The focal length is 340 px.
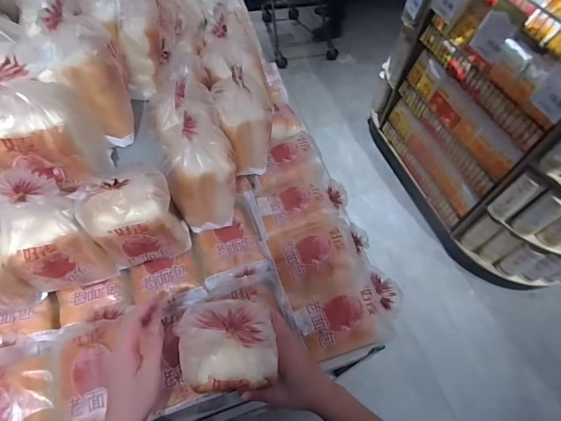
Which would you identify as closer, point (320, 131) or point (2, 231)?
point (2, 231)

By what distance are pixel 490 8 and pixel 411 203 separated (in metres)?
0.986

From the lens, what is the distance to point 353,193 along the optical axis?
1.907 m

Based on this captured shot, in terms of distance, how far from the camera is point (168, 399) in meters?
0.548

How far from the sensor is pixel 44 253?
20.72 inches

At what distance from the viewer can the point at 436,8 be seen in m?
1.477

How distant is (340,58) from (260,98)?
6.797 ft

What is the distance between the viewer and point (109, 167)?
1.990ft

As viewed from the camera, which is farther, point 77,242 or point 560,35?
point 560,35

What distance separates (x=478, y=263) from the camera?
1.614 meters

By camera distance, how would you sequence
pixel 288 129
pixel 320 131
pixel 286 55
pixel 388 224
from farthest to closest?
pixel 286 55, pixel 320 131, pixel 388 224, pixel 288 129

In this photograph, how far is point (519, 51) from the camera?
3.893 feet

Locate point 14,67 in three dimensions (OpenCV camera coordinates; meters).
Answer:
(-0.350, -0.188, 0.442)

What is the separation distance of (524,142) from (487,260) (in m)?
0.603

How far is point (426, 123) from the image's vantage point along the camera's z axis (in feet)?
5.565

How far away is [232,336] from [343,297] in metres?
0.296

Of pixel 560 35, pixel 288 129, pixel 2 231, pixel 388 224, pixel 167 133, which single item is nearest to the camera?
pixel 2 231

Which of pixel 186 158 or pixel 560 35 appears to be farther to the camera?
pixel 560 35

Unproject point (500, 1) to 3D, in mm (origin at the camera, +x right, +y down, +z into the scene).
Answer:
(798, -758, 1217)

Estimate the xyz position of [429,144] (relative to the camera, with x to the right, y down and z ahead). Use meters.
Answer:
(0.755, -0.333, 1.703)

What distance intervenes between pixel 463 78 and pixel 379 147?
0.739 m

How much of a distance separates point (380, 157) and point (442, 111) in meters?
0.581

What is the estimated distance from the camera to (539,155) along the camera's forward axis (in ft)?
3.992
